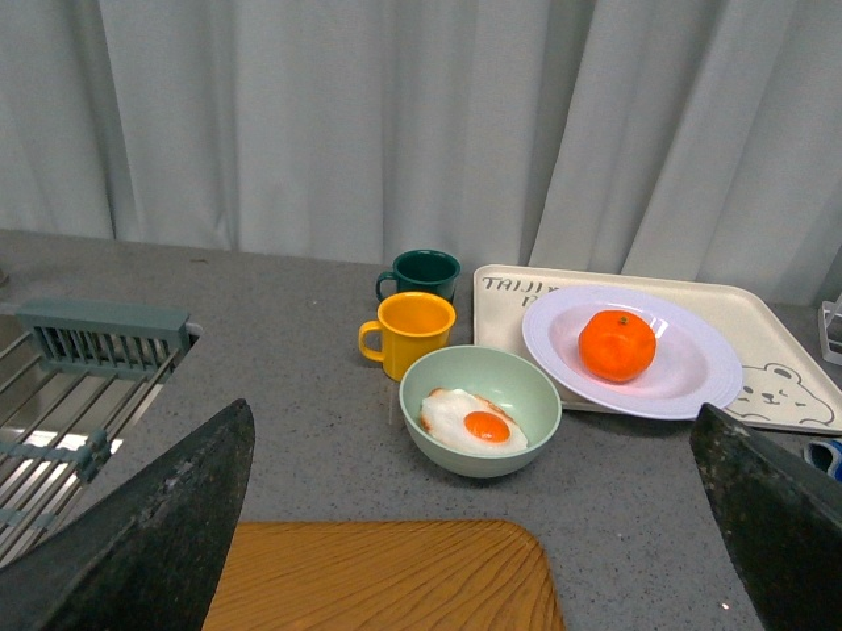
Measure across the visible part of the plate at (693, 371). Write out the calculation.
Real size: about 22.6 cm
Edges: (523, 325), (741, 379)
Size in the image = sqrt((741 - 523)^2 + (379 - 325)^2) = 225 px
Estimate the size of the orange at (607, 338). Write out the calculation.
Real size: about 7.2 cm
Edges: (587, 323), (646, 367)
Size in the image = sqrt((646 - 587)^2 + (367 - 323)^2) = 74 px
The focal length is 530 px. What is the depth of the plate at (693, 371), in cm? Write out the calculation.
Depth = focal length * real size / size in the image = 530 * 22.6 / 225 = 53.2 cm
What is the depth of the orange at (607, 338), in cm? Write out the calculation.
Depth = focal length * real size / size in the image = 530 * 7.2 / 74 = 51.6 cm
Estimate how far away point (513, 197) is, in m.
0.672
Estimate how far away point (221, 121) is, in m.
0.673
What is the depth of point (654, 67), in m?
0.581
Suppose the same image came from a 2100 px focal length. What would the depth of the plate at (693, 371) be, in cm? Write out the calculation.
Depth = focal length * real size / size in the image = 2100 * 22.6 / 225 = 210.9 cm
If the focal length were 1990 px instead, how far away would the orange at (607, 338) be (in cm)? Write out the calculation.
Depth = focal length * real size / size in the image = 1990 * 7.2 / 74 = 193.6 cm
